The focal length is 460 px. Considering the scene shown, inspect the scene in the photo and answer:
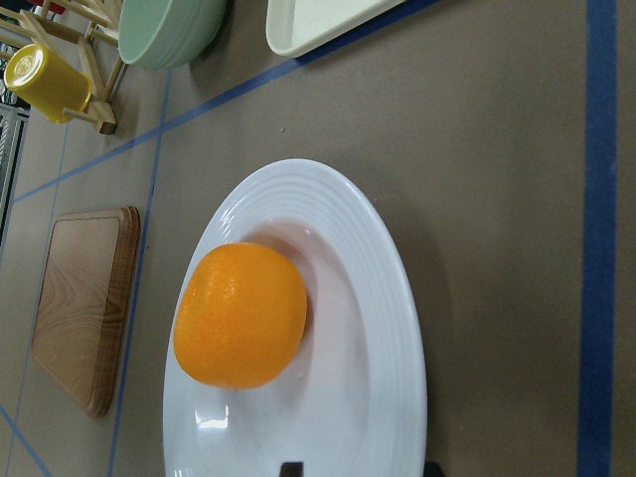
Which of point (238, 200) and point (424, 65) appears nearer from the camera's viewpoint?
point (424, 65)

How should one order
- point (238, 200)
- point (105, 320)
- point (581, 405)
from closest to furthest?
point (581, 405)
point (238, 200)
point (105, 320)

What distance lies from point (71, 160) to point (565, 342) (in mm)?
751

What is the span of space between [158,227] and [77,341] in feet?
0.615

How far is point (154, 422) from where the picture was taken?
37.8 cm

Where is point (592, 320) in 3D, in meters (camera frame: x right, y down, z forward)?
(0.094, 0.029, 0.156)

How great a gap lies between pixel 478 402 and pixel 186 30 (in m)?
0.342

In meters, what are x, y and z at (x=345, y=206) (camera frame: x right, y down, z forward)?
(0.012, -0.013, 0.200)

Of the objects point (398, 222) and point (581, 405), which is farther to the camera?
point (398, 222)

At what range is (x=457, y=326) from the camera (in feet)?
0.630

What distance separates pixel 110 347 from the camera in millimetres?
451

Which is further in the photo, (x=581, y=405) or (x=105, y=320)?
(x=105, y=320)

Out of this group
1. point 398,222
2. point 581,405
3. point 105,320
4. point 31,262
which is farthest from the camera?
point 31,262

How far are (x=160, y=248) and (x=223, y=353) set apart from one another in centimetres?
23.4

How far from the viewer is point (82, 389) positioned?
471 millimetres

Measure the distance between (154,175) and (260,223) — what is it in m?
0.251

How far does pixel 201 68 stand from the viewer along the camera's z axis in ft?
1.379

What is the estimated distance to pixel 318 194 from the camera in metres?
0.216

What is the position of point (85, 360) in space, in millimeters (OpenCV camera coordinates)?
(-243, 129, 478)

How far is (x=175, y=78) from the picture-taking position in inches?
18.21

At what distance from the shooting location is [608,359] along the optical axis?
0.151m

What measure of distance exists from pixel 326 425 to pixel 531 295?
4.48 inches

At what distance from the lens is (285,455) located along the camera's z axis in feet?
0.782
